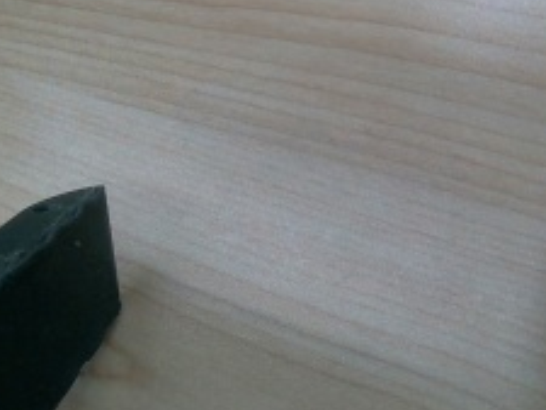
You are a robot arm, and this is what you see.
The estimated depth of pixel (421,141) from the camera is 11cm.
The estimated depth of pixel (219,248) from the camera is 10cm.
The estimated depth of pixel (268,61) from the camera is 12cm.
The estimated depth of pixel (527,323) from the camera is 9cm.
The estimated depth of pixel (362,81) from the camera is 11cm.
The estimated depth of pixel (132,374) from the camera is 9cm.
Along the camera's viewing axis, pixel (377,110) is 11cm out.
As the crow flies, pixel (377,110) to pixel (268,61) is 3cm.
